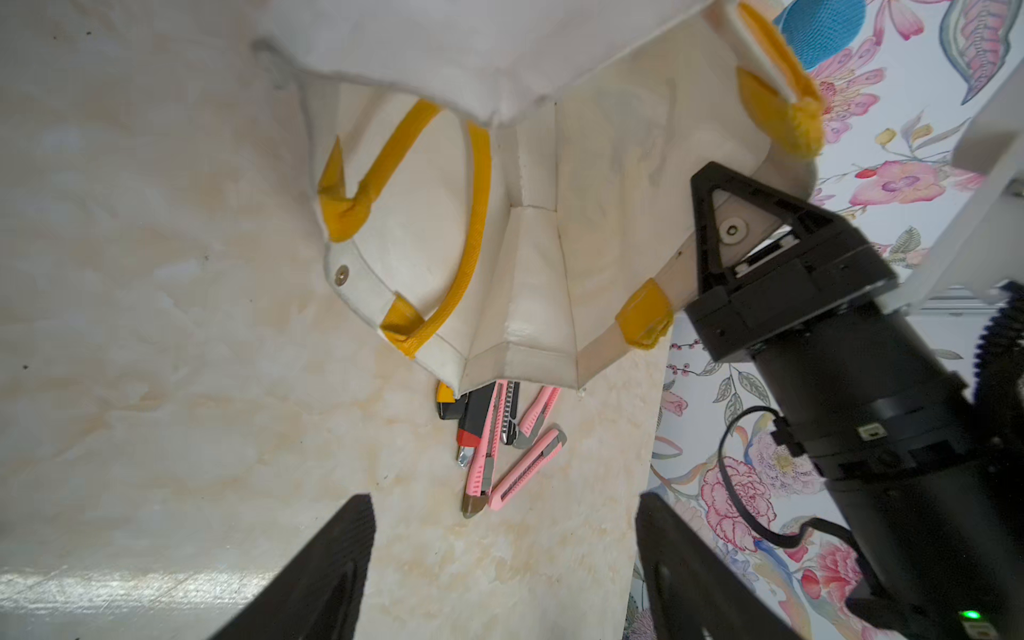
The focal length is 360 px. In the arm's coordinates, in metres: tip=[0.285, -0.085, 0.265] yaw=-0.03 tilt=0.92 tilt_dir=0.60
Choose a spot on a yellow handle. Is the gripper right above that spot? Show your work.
Yellow handle: pixel (407, 329)
Spot straight below the gripper: (260, 390)
Gap right in the picture ~ 0.058 m
Gap up in the picture ~ 0.043 m
Picture right, in the arm's axes = (cos(yaw), sin(yaw)) = (cos(-0.03), sin(-0.03)) = (1.000, -0.030)
Picture up, in the arm's axes = (-sin(yaw), cos(yaw)) = (0.030, 1.000)
Move = gap right * picture right + gap up * picture up = 0.058 * (1.000, -0.030) + 0.043 * (0.030, 1.000) = (0.059, 0.041) m
Goal = tip + move = (0.285, -0.085) + (0.059, 0.041) = (0.344, -0.044) m
Distance to move = sqrt(0.059**2 + 0.041**2) = 0.072 m
Lined up (within 0.02 m)? 0.072 >= 0.02, so no
